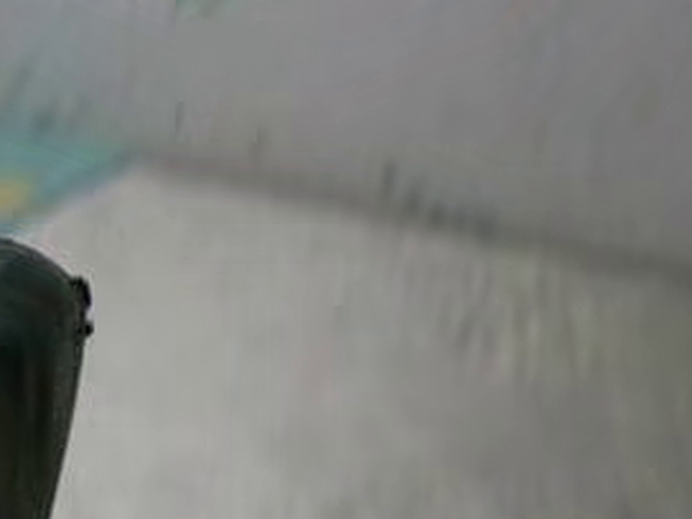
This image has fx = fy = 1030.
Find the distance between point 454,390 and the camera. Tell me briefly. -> That's 1014 mm.
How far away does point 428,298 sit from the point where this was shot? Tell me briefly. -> It's 1206 mm away.
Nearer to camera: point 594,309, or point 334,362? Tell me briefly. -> Point 334,362 is closer to the camera.
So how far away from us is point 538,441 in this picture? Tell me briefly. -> 954 mm or so.
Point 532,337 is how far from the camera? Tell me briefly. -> Its depth is about 1156 mm.
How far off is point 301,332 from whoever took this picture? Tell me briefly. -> Around 1079 mm.
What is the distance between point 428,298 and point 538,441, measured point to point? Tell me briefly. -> My estimate is 291 mm.
